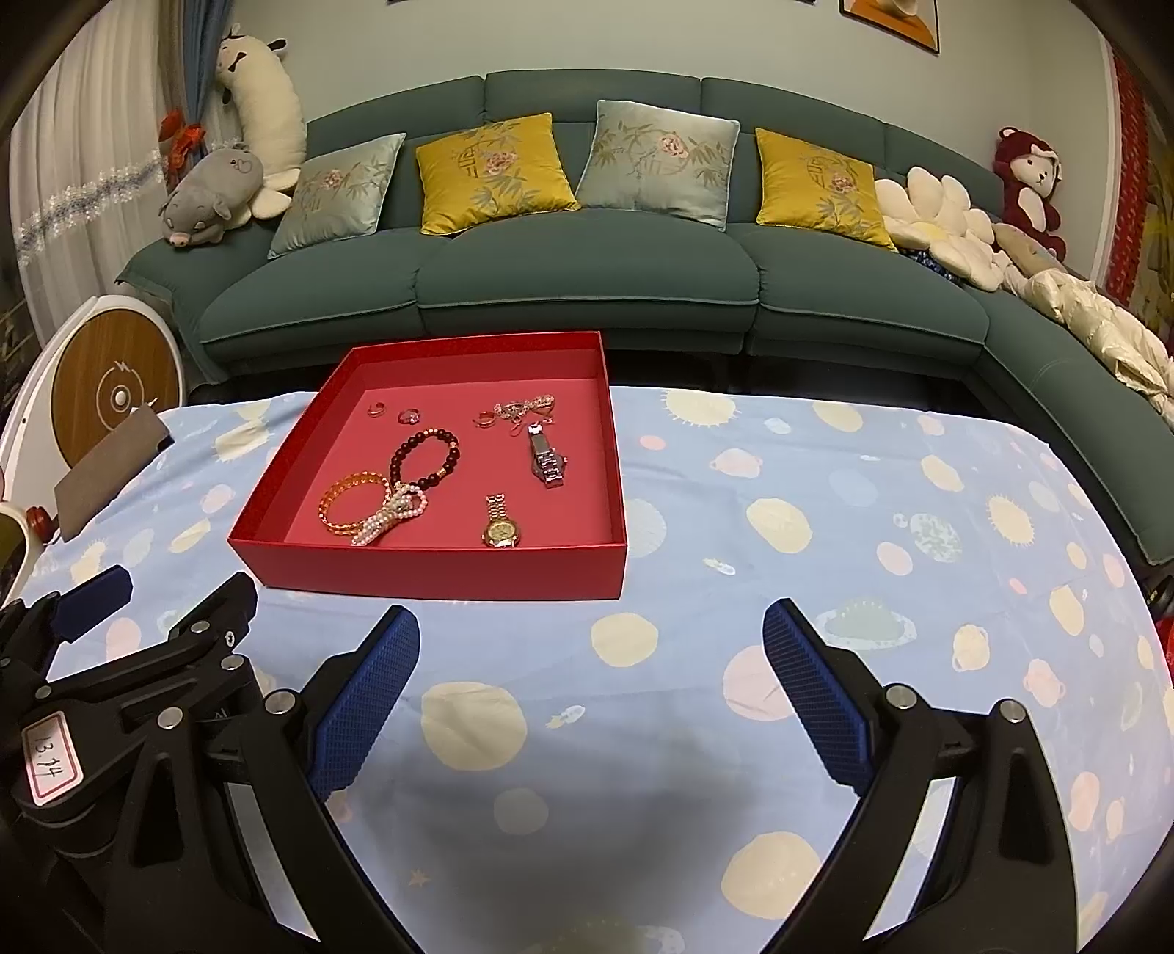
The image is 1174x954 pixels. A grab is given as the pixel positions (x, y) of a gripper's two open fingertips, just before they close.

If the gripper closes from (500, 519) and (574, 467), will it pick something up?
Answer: No

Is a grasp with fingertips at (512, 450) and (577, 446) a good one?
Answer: Yes

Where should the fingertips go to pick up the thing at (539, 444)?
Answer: [[513, 489], [577, 441]]

